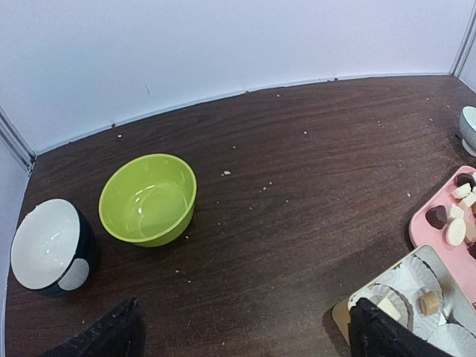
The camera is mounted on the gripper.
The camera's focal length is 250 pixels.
Please find the distance between the green bowl @ 147,198 and the gripper's fingertips. Reply in plain English.
Distance from the claw tips to the green bowl @ 147,198 is estimated at 9.4 in.
left or right of the gripper, the black-and-white bowl @ 53,245? Reply in plain English.
To reach the black-and-white bowl @ 53,245, the hand has to go left.
State whether the pink tray @ 457,258 appears left or right of the gripper. Reply in plain English.
To reach the pink tray @ 457,258, the hand has to go right.
From the wrist camera, does the dark brown chocolate @ 436,217 show up left or right of the gripper? Reply in plain English.
In the photo, the dark brown chocolate @ 436,217 is found to the right of the gripper.
how far till the fingertips are even with the dark brown chocolate @ 436,217
Reply in plain English.
The gripper's remaining advance to be level with the dark brown chocolate @ 436,217 is 5.9 in.
